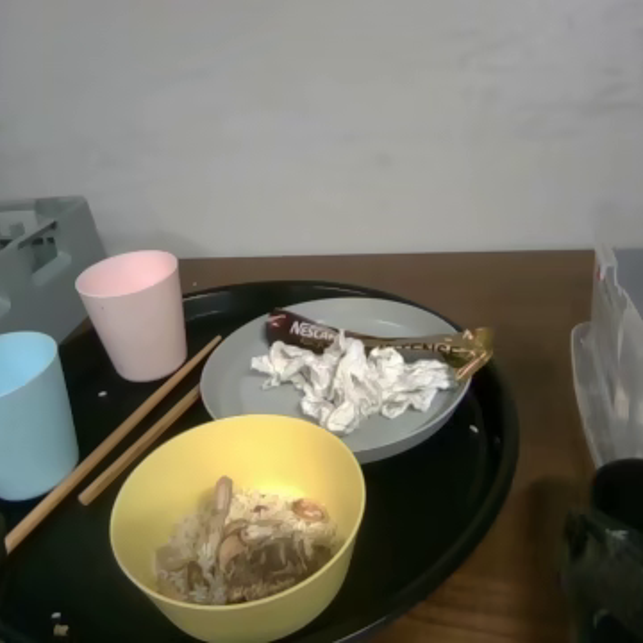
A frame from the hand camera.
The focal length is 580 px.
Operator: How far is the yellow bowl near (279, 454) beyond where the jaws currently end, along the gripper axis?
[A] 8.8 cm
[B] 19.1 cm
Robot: B
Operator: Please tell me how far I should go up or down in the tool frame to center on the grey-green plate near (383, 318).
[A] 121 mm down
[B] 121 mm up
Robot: A
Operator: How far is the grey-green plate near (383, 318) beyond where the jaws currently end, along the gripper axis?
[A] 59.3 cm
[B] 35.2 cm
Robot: B
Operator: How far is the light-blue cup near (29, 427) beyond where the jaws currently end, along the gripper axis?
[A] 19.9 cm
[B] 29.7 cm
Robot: A
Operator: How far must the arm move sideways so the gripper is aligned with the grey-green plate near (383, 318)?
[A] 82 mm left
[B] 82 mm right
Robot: B
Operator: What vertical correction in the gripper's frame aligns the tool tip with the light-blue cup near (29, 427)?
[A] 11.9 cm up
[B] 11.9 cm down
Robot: B
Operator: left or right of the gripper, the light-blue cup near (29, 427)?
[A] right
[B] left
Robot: B
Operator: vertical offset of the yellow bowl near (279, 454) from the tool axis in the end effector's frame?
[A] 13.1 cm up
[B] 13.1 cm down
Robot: B
